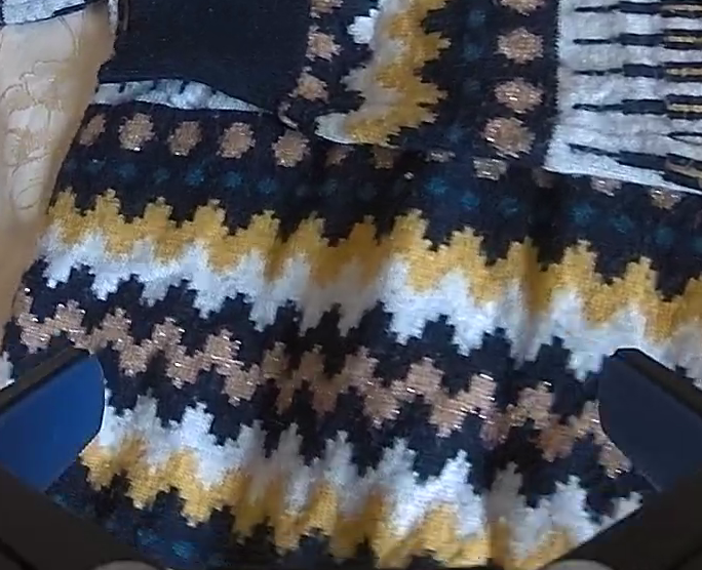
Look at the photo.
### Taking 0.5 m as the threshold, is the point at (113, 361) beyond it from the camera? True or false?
False

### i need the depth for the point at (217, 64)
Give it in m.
0.239

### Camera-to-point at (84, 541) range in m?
0.065

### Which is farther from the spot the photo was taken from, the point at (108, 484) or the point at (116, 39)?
point at (116, 39)

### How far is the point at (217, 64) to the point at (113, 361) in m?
0.101

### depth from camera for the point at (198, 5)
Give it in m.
0.245

